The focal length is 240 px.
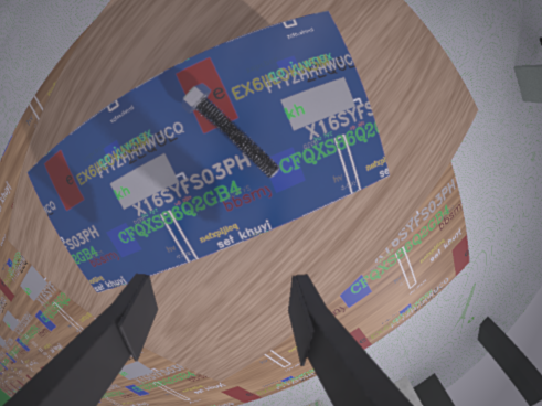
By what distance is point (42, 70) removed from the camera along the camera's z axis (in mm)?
526

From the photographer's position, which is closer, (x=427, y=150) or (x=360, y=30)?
(x=360, y=30)

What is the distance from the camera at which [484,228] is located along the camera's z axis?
1.098m

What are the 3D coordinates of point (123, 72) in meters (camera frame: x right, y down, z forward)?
(-0.117, -0.107, 0.147)

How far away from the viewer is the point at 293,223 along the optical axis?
20.9 cm

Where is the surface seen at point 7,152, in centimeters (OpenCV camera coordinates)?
(-28.8, -5.5, 14.1)

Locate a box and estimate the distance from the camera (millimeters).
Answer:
(191, 177), 111 millimeters

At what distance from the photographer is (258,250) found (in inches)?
8.38

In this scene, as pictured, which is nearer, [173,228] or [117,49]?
[173,228]

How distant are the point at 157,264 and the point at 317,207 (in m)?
0.095

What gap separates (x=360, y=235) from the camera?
0.224 m

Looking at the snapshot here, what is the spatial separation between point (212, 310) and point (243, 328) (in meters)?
0.044

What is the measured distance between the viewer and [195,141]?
106mm

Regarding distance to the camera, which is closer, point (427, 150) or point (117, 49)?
point (117, 49)

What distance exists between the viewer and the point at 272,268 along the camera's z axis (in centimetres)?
22.1

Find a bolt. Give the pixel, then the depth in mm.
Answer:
(222, 121), 96 mm

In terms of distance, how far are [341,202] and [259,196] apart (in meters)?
0.114

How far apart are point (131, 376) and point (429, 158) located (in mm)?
506

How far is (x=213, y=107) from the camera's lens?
3.76 inches
